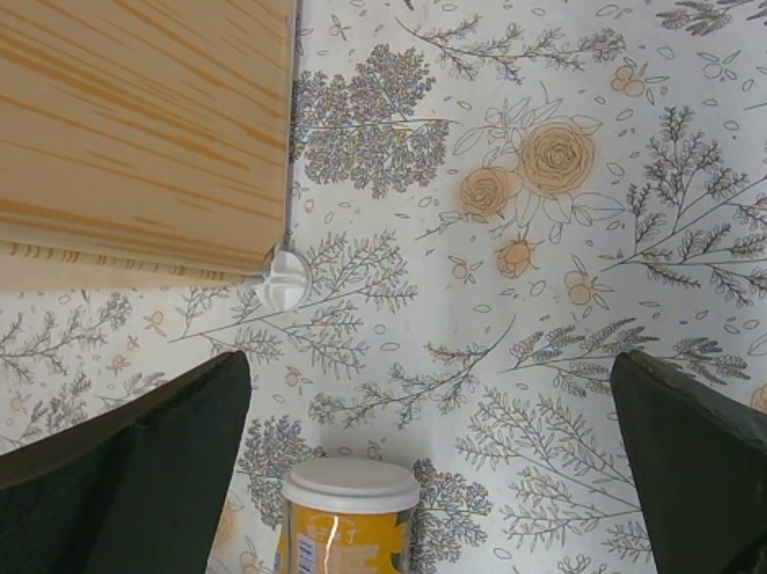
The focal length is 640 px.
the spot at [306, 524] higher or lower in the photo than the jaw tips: lower
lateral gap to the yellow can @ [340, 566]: left by 41 mm
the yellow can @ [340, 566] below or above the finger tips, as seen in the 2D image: below
